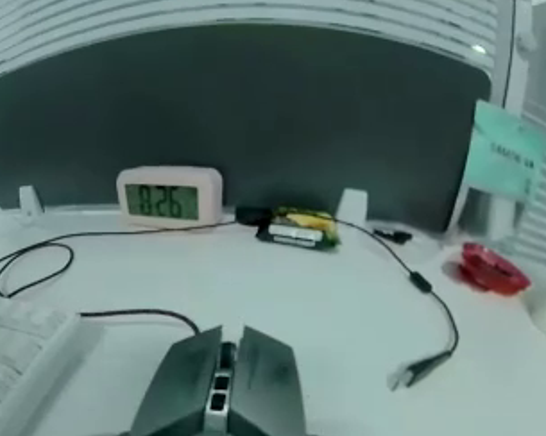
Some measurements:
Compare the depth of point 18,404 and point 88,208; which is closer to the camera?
point 18,404
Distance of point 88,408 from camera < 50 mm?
no
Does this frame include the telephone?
no
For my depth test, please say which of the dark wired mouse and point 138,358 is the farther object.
point 138,358
